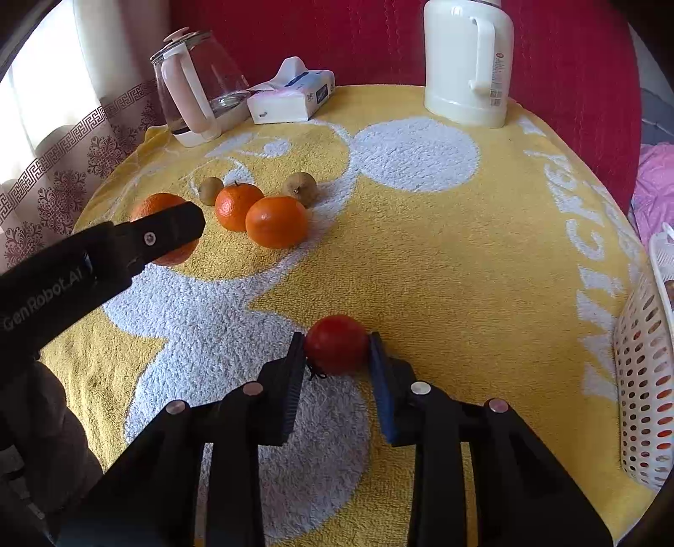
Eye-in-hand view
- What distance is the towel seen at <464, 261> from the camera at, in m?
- Approximately 0.147 m.
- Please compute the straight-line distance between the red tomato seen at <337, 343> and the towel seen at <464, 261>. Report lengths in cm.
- Approximately 9.6 cm.
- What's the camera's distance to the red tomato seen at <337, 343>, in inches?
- Approximately 4.3 in.
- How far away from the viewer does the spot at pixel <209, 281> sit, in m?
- Approximately 0.167 m.
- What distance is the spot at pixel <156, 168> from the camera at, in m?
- Approximately 0.300 m.
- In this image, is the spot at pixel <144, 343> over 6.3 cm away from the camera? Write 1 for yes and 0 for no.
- 1
